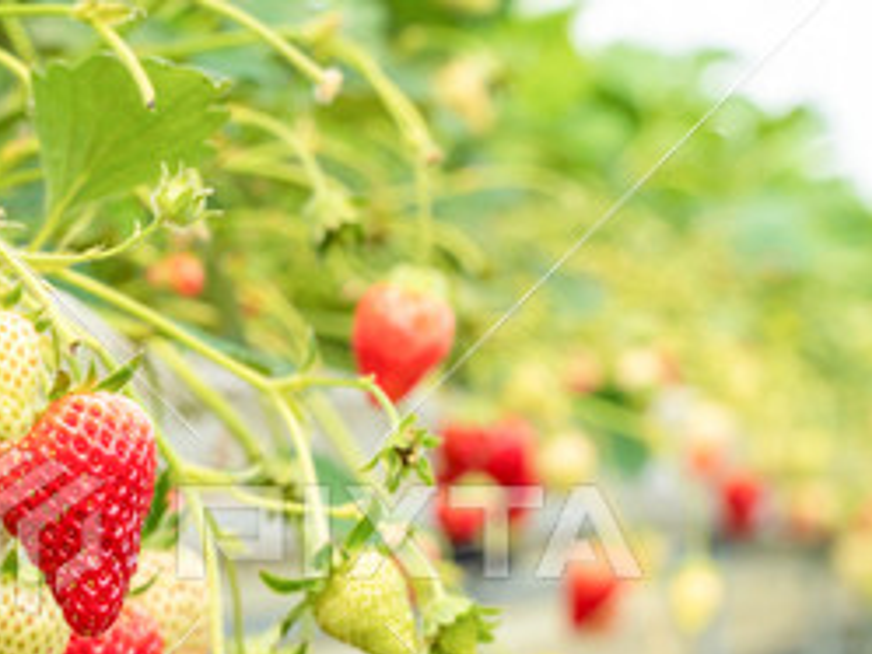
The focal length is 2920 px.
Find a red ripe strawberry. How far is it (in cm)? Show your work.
Position in the image: (78, 501)
Edges: (78, 393), (82, 634)
Span in pixels = √((82 - 78)² + (634 - 393)²) = 241 px
Real span ≈ 4.3 cm
Distance from the camera = focal length × real span / span in pixels = 2920 × 4.3 / 241 = 52.1 cm
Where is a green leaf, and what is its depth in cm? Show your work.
Position in the image: (120, 127)
Edges: (43, 148), (222, 96)
Span in pixels = √((222 - 43)² + (148 - 96)²) = 186 px
Real span ≈ 3.6 cm
Distance from the camera = focal length × real span / span in pixels = 2920 × 3.6 / 186 = 56.5 cm
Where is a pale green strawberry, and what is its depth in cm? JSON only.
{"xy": [176, 634], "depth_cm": 60.3}
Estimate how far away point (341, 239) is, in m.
0.73
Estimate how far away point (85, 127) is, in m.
0.57
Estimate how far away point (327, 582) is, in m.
0.56
